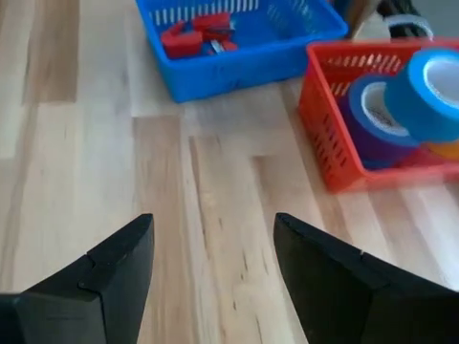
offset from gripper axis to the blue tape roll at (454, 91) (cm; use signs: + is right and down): 17, -3
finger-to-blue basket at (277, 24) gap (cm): 27
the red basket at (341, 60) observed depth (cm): 24
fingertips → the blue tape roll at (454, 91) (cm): 22
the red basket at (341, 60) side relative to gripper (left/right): right
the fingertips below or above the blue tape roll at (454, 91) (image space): below
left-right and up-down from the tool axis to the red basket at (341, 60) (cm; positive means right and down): 11, -5
